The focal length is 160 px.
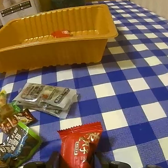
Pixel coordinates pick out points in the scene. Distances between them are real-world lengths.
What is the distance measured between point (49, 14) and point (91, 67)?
0.220m

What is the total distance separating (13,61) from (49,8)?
1.469ft

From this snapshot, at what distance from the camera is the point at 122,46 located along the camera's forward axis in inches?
13.56

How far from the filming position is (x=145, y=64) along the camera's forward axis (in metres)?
0.287

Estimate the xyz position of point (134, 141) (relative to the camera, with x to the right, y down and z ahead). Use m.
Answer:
(0.058, 0.063, 0.174)

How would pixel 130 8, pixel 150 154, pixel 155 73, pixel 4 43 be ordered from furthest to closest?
pixel 130 8 → pixel 4 43 → pixel 155 73 → pixel 150 154

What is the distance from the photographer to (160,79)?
0.253 metres

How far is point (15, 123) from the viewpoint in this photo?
0.199 metres

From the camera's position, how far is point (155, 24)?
0.440m

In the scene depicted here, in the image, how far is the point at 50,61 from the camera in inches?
11.90

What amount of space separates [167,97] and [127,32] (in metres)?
0.234

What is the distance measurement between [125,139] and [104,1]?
2.193 ft

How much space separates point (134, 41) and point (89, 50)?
0.452 feet

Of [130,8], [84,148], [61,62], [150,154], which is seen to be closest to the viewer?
[84,148]

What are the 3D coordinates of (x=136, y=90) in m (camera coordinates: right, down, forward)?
(0.078, 0.008, 0.238)

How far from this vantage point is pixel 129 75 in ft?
0.872

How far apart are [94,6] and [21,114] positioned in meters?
0.321

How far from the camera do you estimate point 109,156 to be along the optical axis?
0.163 metres

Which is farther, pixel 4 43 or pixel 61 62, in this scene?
pixel 4 43

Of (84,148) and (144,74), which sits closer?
(84,148)

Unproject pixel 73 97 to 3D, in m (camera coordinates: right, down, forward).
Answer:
(-0.014, 0.020, 0.239)

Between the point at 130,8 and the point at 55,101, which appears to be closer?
the point at 55,101

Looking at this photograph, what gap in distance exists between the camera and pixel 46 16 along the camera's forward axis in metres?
0.414
